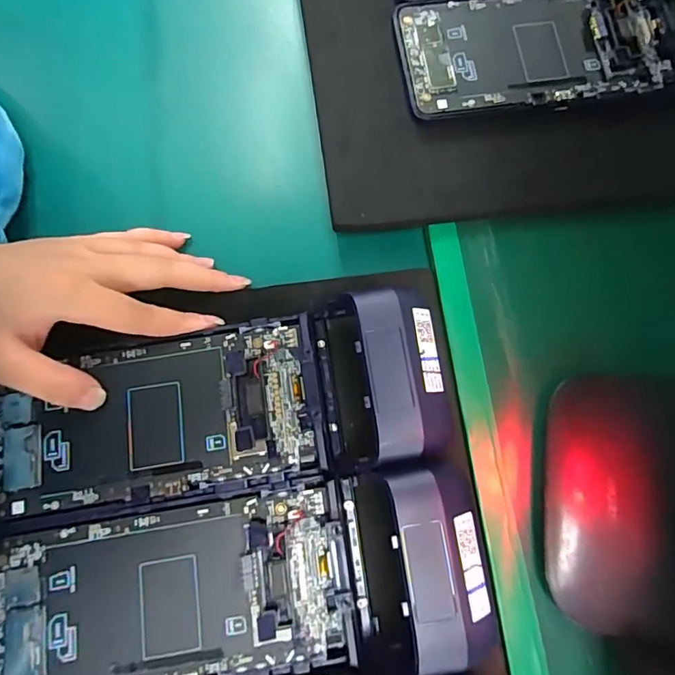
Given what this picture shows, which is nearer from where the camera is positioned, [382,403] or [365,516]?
[382,403]

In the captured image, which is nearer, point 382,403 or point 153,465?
point 382,403

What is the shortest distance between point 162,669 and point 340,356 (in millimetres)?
161

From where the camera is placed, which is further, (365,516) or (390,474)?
(365,516)

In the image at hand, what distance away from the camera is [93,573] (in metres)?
0.257

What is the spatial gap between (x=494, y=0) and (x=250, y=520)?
0.325 m

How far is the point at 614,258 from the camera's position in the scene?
28.4cm

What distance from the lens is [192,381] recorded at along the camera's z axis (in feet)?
0.882

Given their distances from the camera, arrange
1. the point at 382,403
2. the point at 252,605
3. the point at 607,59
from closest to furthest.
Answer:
the point at 382,403
the point at 252,605
the point at 607,59

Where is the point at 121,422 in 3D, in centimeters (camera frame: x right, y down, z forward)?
(-10.7, 4.1, 26.8)

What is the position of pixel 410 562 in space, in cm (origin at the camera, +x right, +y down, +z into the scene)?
(3.1, 9.0, 21.7)

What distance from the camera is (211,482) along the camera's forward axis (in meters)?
0.261

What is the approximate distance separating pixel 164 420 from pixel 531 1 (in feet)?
1.061

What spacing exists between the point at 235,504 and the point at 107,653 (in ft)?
0.266

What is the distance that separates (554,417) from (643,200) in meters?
0.142

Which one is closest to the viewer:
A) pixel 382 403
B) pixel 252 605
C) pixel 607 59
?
pixel 382 403

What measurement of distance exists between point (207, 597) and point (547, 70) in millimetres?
332

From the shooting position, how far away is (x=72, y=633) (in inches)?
9.94

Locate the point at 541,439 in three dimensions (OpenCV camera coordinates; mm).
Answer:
(109, 53, 271)

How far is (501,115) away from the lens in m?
0.283

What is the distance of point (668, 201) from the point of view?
0.286 meters

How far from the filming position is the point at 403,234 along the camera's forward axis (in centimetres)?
30.7

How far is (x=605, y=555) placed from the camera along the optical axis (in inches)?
9.81
